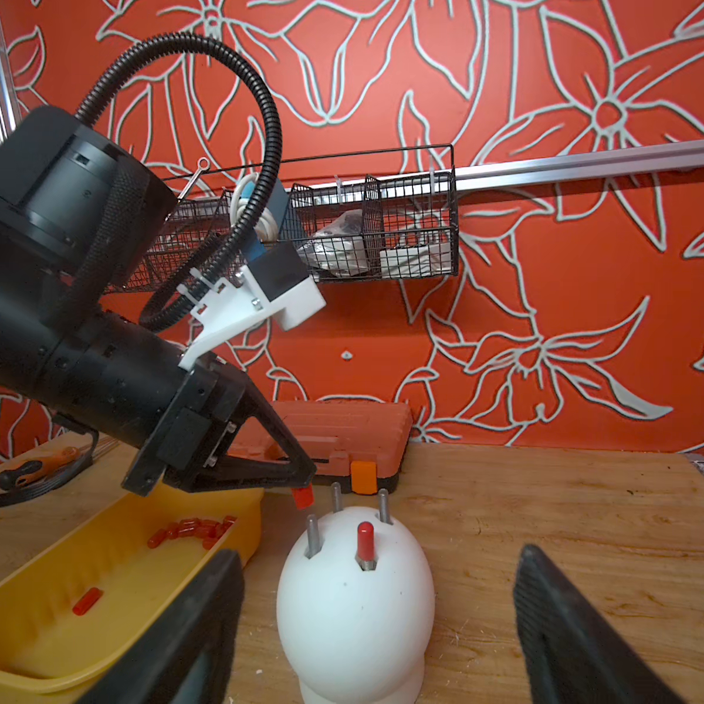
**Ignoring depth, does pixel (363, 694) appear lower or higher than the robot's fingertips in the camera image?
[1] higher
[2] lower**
2

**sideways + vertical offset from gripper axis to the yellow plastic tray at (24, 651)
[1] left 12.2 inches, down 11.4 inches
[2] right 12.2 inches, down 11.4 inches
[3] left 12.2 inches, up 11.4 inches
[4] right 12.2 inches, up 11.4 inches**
1

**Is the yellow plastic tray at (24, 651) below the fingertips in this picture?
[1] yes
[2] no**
1

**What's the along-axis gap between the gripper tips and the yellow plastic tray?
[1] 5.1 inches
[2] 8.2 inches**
1

